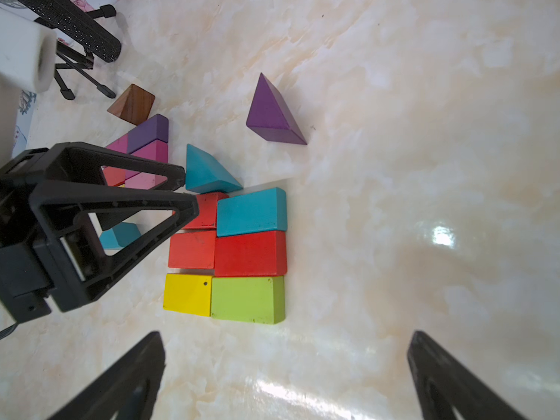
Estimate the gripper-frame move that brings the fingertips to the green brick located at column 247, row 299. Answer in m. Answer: 0.029 left / 0.052 down / 0.074 forward
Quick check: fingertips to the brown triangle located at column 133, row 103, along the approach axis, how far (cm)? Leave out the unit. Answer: 26.4
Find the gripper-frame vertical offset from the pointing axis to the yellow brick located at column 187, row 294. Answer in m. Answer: 0.073 down
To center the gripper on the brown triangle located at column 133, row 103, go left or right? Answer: left
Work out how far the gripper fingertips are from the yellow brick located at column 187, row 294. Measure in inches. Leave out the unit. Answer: 5.9
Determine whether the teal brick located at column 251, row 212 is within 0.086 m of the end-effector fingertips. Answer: no
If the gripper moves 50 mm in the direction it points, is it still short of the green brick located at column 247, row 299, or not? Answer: yes
